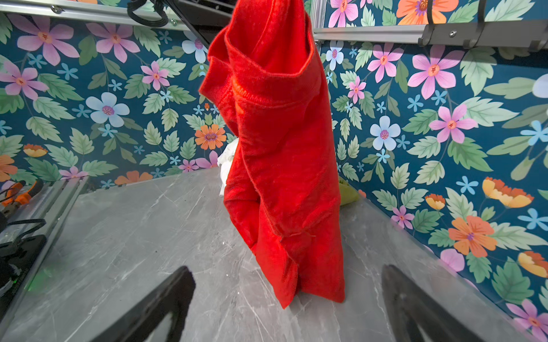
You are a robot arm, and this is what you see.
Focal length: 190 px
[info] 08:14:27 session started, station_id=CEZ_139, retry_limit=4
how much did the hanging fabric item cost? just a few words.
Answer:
can't tell from the photo
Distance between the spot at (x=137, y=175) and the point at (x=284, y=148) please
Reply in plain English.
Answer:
The estimated distance from the point at (x=284, y=148) to the spot at (x=137, y=175) is 26.5 inches.
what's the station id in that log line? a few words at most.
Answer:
it's CEZ_139
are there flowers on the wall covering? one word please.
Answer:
yes
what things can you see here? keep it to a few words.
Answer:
red fabric, grey surface, floral backdrop, metal rails, gripper fingers
